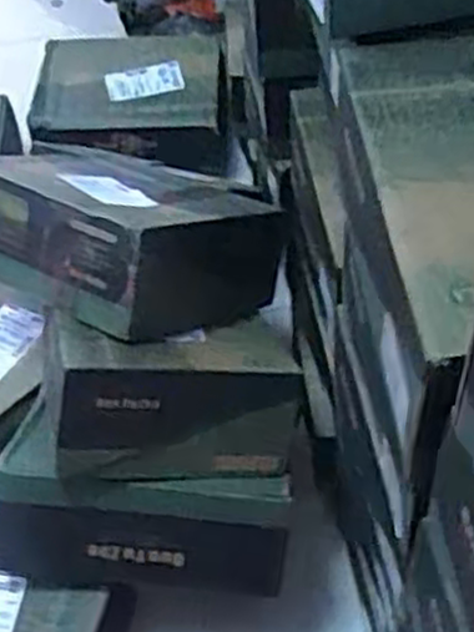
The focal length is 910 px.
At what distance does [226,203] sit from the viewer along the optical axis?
3.775ft

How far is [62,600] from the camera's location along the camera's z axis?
1054mm

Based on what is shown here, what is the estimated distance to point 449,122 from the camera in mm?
554

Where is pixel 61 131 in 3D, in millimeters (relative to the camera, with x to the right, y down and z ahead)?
(-297, -317, 1596)

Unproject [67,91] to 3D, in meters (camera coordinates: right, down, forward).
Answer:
(-0.302, -0.406, 1.681)

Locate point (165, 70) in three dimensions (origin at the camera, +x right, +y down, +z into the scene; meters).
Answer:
(-0.124, -0.434, 1.628)

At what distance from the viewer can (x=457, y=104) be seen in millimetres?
564

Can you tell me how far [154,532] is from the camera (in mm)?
1014

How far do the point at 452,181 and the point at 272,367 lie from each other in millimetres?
499

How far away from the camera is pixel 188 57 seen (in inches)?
65.35

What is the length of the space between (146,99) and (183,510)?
0.848 meters

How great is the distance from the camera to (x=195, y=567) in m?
1.021

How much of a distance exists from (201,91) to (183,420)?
824 millimetres

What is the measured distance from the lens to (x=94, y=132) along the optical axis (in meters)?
1.592

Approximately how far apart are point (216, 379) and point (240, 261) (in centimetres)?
16.9

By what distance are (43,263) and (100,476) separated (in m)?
0.262

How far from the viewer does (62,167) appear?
4.023 feet

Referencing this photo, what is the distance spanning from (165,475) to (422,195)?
57.0 centimetres
